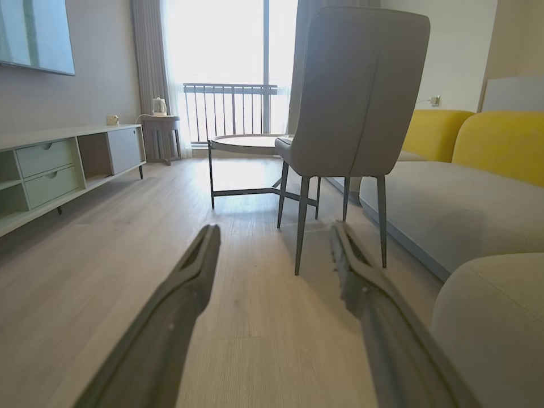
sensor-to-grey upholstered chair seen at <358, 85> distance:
0.88 meters
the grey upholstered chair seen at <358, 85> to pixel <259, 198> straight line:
1.38 meters
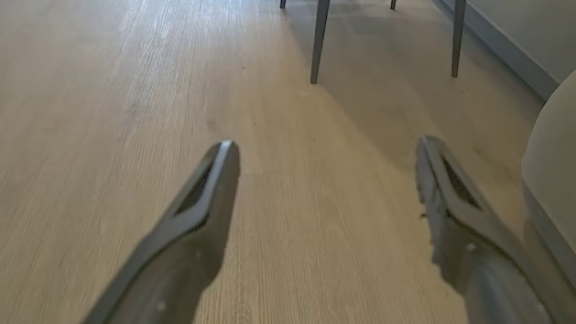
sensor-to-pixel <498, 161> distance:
0.88 meters
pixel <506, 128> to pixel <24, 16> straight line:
1.37 meters
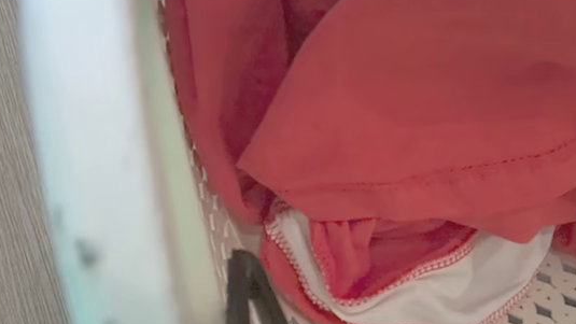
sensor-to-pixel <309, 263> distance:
0.18 meters
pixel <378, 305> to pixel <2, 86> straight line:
0.32 meters
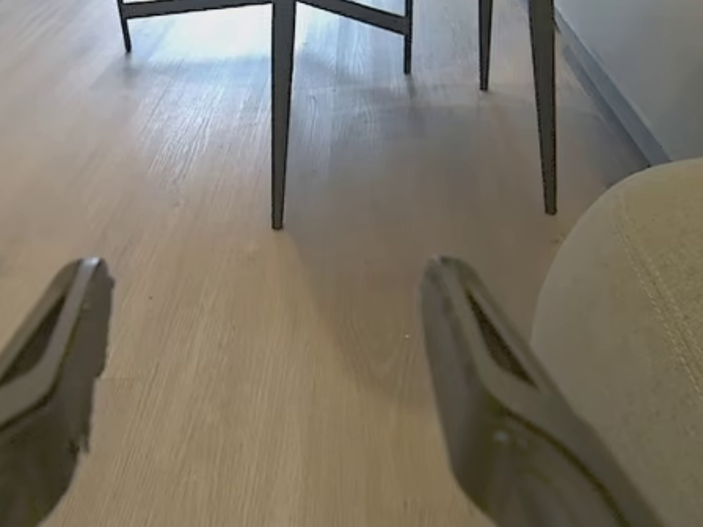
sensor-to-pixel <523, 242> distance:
1.08 meters
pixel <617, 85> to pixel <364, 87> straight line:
0.49 meters
